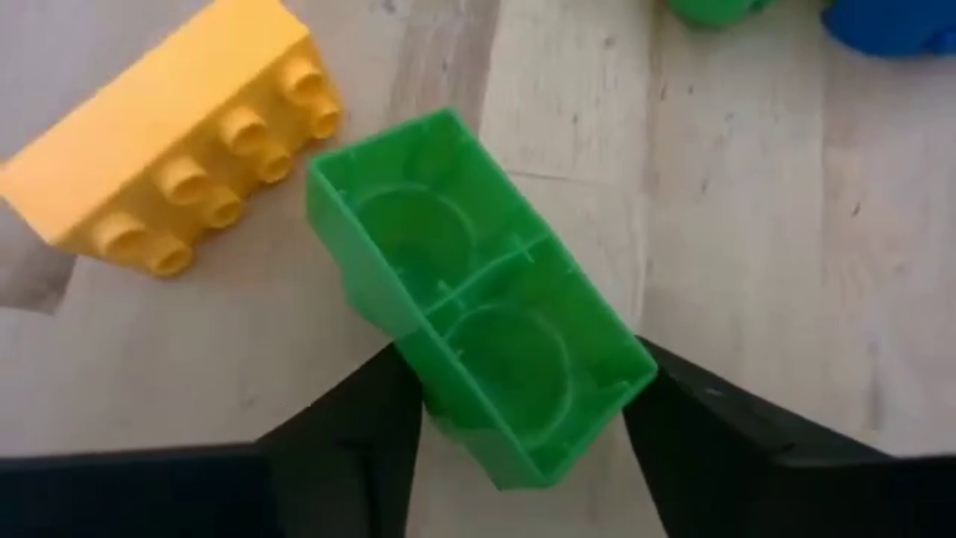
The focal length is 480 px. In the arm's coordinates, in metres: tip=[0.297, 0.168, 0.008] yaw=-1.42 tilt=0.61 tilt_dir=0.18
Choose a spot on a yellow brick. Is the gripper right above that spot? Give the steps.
Yellow brick: pixel (172, 150)
Going straight down, the gripper lands at: (527, 353)
Offset right in the picture ≈ -0.070 m
Offset up in the picture ≈ 0.037 m
Picture right, in the arm's axes = (cos(yaw), sin(yaw)) = (cos(-1.42), sin(-1.42)) = (0.150, -0.989)
Picture up, in the arm's axes = (-sin(yaw), cos(yaw)) = (0.989, 0.150)
Move = offset right * picture right + offset up * picture up = -0.070 * (0.150, -0.989) + 0.037 * (0.989, 0.150) = (0.026, 0.075) m
New position = tip + move = (0.297, 0.168) + (0.026, 0.075) = (0.323, 0.243) m
Distance to move = sqrt(0.026^2 + 0.075^2) = 0.079 m
Lined up (within 0.02 m)? 0.079 >= 0.02, so no
